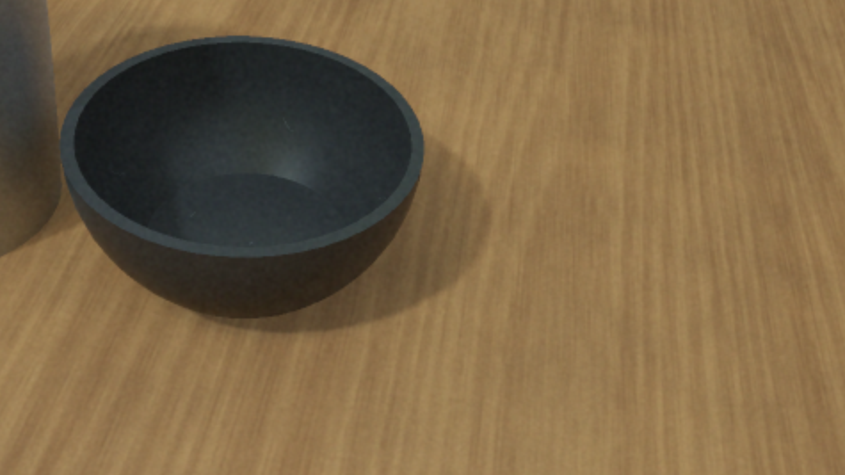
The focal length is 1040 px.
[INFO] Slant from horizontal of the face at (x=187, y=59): 87°
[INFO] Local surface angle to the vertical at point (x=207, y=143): 34°
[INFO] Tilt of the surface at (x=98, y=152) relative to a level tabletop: 74°
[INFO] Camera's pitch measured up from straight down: 48°
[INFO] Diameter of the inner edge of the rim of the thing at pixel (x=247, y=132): 4 inches
